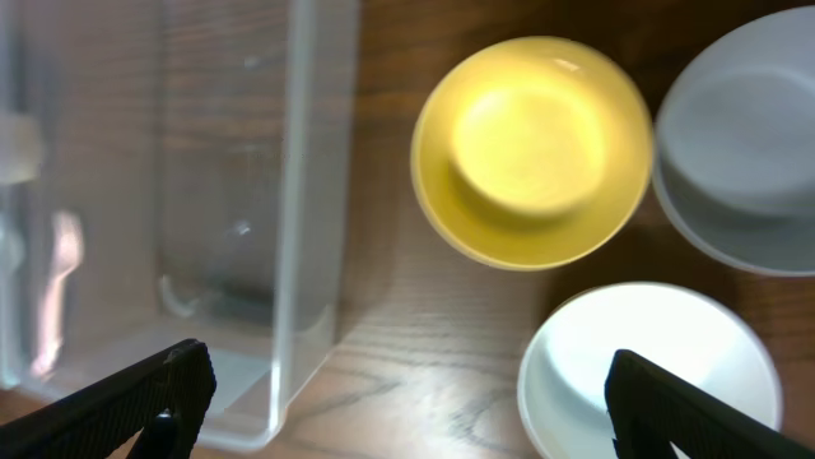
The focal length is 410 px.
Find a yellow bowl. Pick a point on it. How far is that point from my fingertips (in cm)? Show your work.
Where the fingertips would meet: pixel (402, 379), depth ≈ 9.5 cm
Yellow bowl: pixel (532, 154), depth ≈ 25.3 cm
Forward = object depth − fingertip depth = 25.3 − 9.5 = 15.8 cm
Right of the fingertips ≈ 7.9 cm
Down from the fingertips ≈ -8.0 cm
Distance = √(forward² + right² + down²) = √(15.8² + 7.9² + (-8.0)²) = 19.4 cm
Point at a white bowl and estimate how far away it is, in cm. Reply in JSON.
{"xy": [655, 319], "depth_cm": 24.3}
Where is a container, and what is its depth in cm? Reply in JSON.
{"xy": [176, 100], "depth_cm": 31.5}
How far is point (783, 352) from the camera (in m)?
0.23
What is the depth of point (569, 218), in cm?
24.5
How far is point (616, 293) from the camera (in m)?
0.23
